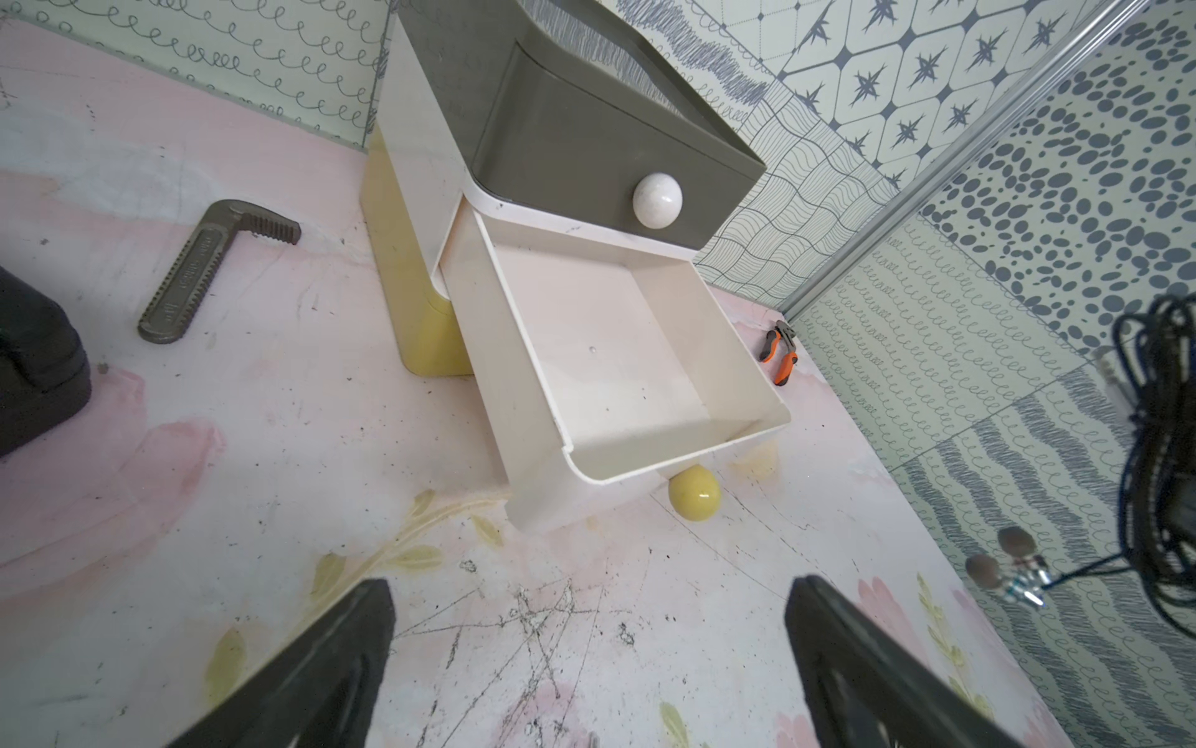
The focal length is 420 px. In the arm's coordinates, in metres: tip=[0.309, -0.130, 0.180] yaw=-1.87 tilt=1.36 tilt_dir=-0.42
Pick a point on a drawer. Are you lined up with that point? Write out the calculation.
Drawer: at (625, 383)
Going straight down, the gripper lands at: (415, 740)
Offset right in the picture ≈ 0.072 m
Offset up in the picture ≈ 0.178 m
Picture right, in the arm's axes = (cos(yaw), sin(yaw)) = (cos(-1.87), sin(-1.87)) = (-0.295, -0.956)
Picture up, in the arm's axes = (-sin(yaw), cos(yaw)) = (0.956, -0.295)
Move = offset right · picture right + offset up · picture up = 0.072 · (-0.295, -0.956) + 0.178 · (0.956, -0.295) = (0.149, -0.121) m
Target = tip + move = (0.309, -0.130) + (0.149, -0.121) = (0.458, -0.251) m
Distance to move = √(0.149² + (-0.121)²) = 0.192 m
Lined up (within 0.02 m)? 0.192 ≥ 0.02, so no
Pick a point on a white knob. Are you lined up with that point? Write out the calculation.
White knob: at (658, 191)
Going straight down, the gripper lands at: (415, 740)
Offset right in the picture ≈ 0.026 m
Offset up in the picture ≈ 0.200 m
Picture right, in the arm's axes = (cos(yaw), sin(yaw)) = (cos(-1.87), sin(-1.87)) = (-0.295, -0.956)
Picture up, in the arm's axes = (-sin(yaw), cos(yaw)) = (0.956, -0.295)
Move = offset right · picture right + offset up · picture up = 0.026 · (-0.295, -0.956) + 0.200 · (0.956, -0.295) = (0.184, -0.084) m
Target = tip + move = (0.309, -0.130) + (0.184, -0.084) = (0.493, -0.214) m
Distance to move = √(0.184² + (-0.084)²) = 0.202 m
Lined up (within 0.02 m)? 0.202 ≥ 0.02, so no
